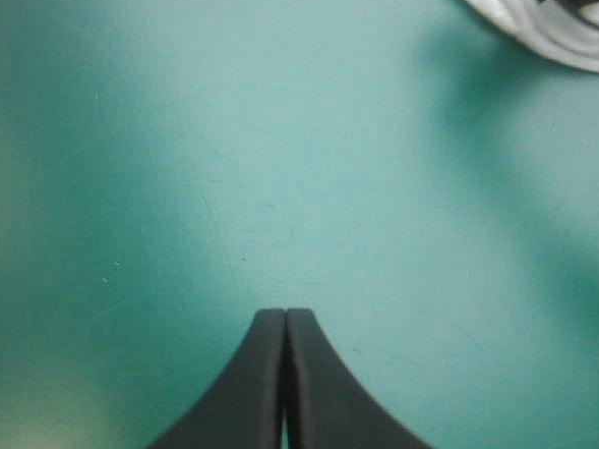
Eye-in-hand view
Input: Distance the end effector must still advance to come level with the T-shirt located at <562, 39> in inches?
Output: 13.0in
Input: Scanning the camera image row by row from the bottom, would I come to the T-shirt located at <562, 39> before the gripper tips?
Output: no
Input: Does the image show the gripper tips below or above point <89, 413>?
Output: above
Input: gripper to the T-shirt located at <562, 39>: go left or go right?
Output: right
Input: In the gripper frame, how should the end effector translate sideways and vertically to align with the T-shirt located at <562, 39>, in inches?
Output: right by 8.9in, then up by 2.3in
